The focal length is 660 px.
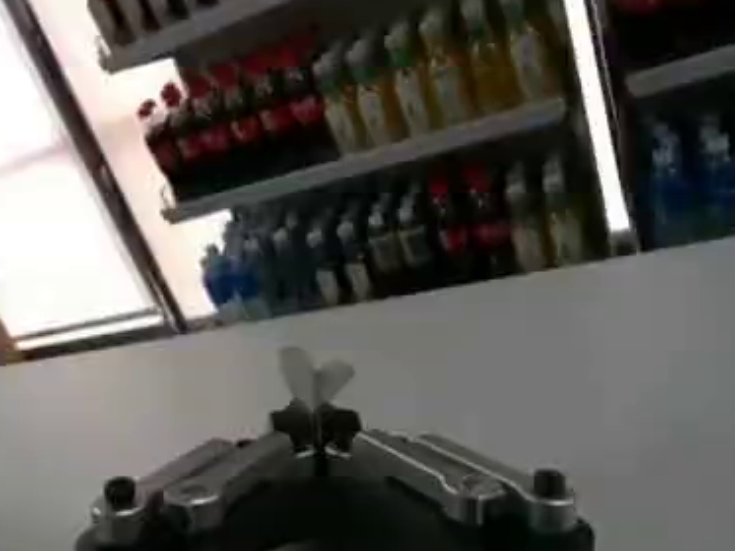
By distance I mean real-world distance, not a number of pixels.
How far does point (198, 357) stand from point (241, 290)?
0.941m

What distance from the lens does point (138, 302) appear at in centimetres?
254.6

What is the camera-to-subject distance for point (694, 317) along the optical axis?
0.423 meters

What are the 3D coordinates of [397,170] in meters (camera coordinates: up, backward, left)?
(0.241, -1.518, -0.063)

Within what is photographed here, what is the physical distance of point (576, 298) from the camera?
1.579 ft

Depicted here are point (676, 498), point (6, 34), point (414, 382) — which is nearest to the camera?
point (676, 498)

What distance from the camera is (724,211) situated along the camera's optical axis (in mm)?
1186

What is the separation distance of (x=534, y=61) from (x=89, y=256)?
194.6 cm

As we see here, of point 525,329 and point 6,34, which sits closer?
point 525,329

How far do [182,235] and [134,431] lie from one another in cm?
190.3

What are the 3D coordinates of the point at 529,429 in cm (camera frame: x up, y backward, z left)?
(-8.7, -37.9, -9.0)

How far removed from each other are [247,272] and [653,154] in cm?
86.1

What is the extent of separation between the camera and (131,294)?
99.99 inches

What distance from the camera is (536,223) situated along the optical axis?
129.4 cm

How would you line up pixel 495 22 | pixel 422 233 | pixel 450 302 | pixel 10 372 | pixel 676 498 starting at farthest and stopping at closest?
pixel 422 233, pixel 495 22, pixel 10 372, pixel 450 302, pixel 676 498

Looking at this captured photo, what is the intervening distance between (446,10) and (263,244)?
0.622 meters

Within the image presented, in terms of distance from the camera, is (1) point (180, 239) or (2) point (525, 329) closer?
(2) point (525, 329)

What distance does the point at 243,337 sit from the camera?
0.605 metres

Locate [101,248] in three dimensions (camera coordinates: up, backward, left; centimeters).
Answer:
(10.4, -245.8, 104.2)

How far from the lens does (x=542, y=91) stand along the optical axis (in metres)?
1.187

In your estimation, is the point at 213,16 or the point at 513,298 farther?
the point at 213,16

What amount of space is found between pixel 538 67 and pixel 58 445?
0.988 m

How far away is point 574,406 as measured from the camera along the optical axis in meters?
0.384
